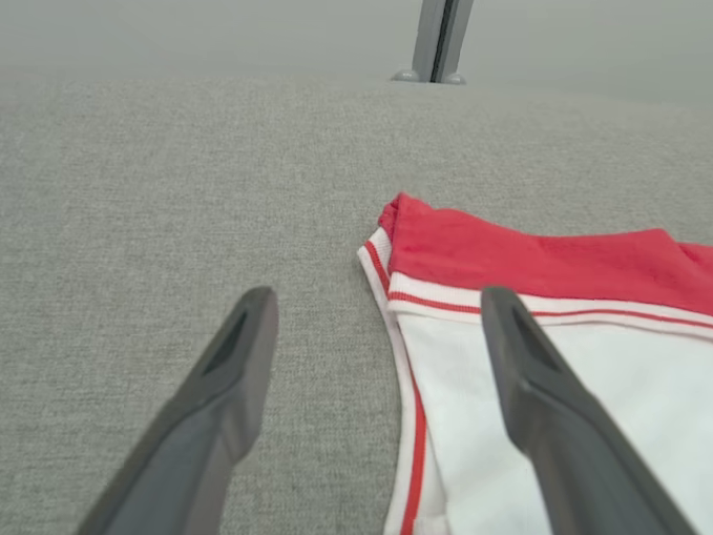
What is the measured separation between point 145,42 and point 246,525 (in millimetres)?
654

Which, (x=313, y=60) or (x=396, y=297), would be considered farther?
(x=313, y=60)

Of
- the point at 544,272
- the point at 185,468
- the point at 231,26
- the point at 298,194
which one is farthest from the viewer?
the point at 231,26

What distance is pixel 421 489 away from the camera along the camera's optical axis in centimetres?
15.0

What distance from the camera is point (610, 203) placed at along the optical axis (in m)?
0.262

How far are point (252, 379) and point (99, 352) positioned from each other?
0.372 ft

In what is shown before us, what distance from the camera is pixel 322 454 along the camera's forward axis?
15.7cm

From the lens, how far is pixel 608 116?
0.359m

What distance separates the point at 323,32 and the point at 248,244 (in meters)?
0.527

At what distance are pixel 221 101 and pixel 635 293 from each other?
0.840 feet

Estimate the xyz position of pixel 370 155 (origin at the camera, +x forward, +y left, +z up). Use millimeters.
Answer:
(279, -8, 61)

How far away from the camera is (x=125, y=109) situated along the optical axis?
0.992 feet

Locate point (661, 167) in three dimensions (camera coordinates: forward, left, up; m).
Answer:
(0.299, -0.186, 0.061)

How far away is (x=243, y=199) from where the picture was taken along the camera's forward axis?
24.1 cm

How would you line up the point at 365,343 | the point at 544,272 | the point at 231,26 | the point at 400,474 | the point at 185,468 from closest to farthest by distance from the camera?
the point at 185,468 → the point at 400,474 → the point at 365,343 → the point at 544,272 → the point at 231,26

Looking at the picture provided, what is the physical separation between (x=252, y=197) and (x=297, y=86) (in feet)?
0.452

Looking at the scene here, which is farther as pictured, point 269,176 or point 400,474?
point 269,176

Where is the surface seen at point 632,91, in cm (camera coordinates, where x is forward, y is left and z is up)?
(73.9, -41.6, 26.5)

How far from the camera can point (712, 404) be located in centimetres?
16.9

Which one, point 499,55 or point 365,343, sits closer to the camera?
point 365,343

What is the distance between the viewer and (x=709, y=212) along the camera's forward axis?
0.867 feet

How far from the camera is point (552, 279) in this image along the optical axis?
0.675 ft

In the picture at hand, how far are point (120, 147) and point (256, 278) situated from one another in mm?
123
